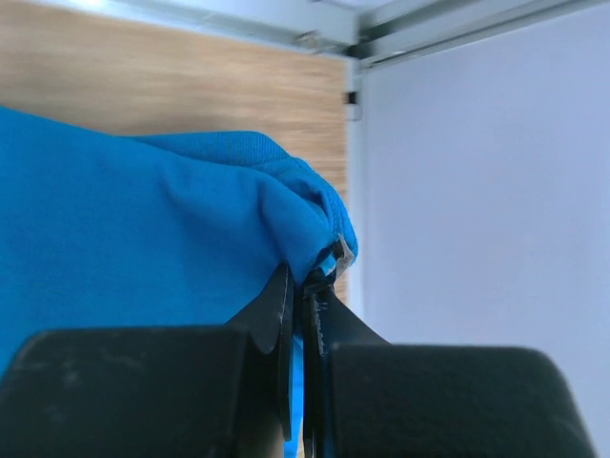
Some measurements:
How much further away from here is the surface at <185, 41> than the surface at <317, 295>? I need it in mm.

58

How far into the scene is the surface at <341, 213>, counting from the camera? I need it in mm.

148

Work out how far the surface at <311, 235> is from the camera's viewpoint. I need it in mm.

136

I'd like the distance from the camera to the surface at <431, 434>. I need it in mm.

29

